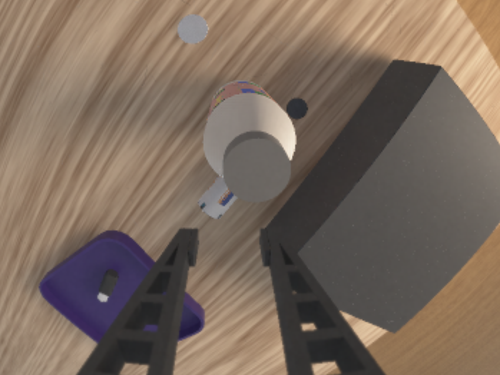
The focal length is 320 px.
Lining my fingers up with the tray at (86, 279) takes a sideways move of 17.1 cm left.
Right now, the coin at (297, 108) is 17.9 cm from the gripper tips.
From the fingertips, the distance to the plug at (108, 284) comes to 26.3 cm.
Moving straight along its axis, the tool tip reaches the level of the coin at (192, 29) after 16.4 cm.
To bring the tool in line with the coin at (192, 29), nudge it left.
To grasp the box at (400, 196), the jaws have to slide right.
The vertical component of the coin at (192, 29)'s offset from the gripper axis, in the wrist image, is 9.3 cm up.
